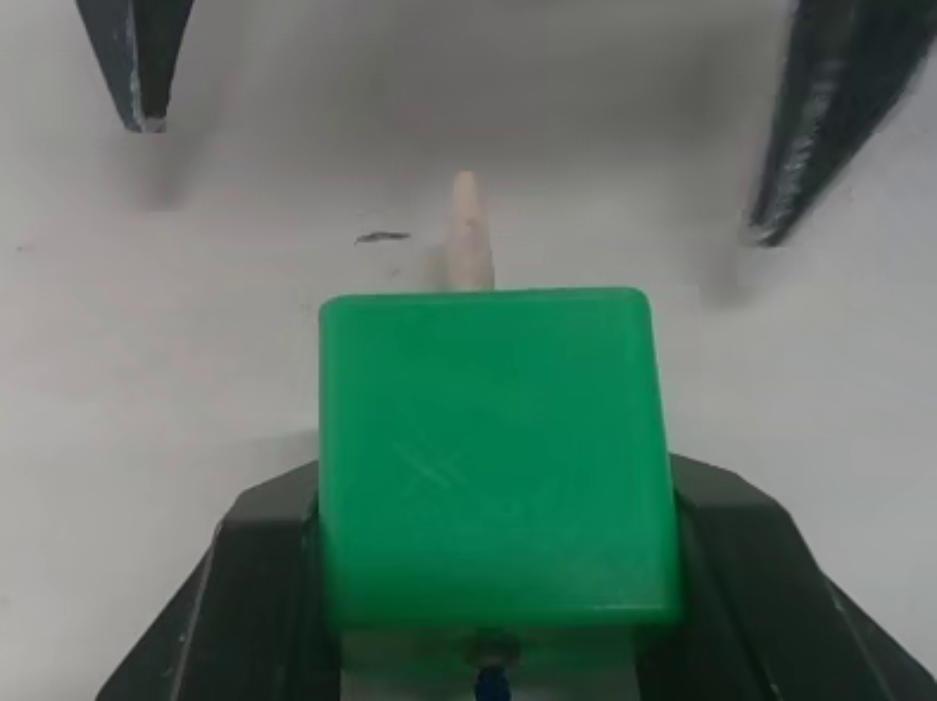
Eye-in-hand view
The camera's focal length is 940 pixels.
[request] Does the green block stretch wider than 1 centimeter? (Y/N)
[reply] Y
[request] Say the depth of the green block. (in centimeters) Number only.
[reply] 7.5
